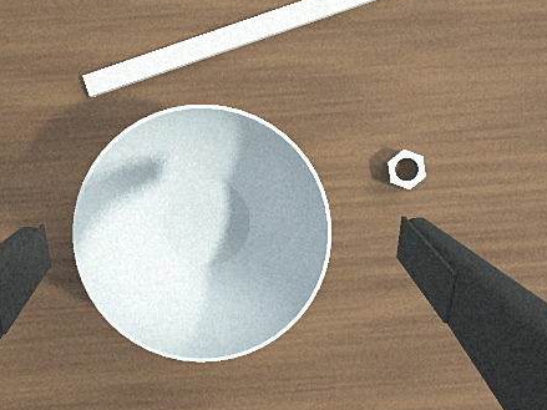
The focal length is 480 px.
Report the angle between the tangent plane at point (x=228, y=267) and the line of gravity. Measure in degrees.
49°

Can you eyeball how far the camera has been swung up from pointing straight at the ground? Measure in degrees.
7°

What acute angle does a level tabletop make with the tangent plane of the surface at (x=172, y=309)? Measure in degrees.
57°

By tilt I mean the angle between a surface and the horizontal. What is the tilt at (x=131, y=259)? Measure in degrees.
53°

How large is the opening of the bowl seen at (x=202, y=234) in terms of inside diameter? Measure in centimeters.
11.2 centimetres

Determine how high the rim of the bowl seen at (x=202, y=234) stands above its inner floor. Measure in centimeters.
5.5 centimetres

